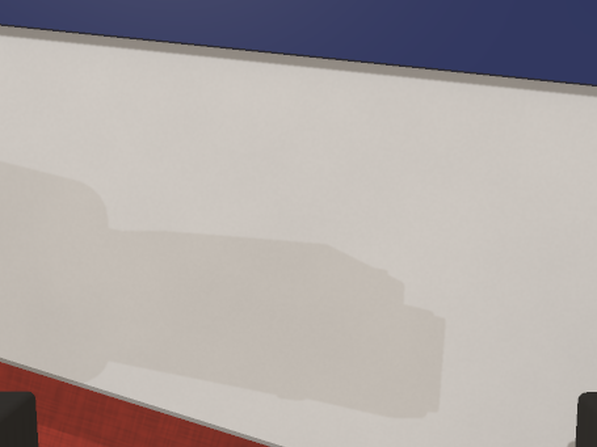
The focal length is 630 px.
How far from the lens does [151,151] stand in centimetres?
12.9

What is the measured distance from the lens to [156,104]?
0.420ft

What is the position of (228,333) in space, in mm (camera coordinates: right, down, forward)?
(-15, 24, 133)

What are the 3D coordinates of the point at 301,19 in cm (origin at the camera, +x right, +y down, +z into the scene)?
(0.0, -3.9, 12.2)

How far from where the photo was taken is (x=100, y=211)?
0.431 feet

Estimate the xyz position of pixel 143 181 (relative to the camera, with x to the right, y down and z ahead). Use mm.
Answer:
(-32, -9, 130)

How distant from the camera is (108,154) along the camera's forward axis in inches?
5.11

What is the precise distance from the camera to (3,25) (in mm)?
127

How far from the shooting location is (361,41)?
122mm

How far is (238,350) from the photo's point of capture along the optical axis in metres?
0.134

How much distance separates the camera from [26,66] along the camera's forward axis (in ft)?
0.421

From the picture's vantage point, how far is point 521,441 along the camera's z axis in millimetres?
133
